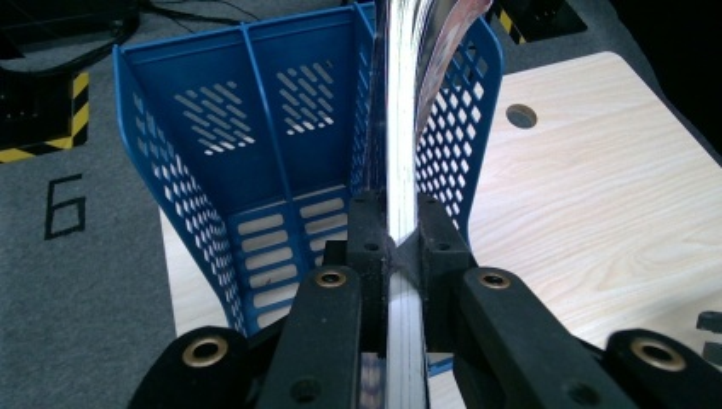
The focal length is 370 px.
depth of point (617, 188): 54 cm
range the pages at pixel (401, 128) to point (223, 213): 41 cm
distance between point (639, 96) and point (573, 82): 11 cm
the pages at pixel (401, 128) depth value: 9 cm
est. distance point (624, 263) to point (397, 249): 53 cm
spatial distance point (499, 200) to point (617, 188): 18 cm
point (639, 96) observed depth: 62 cm
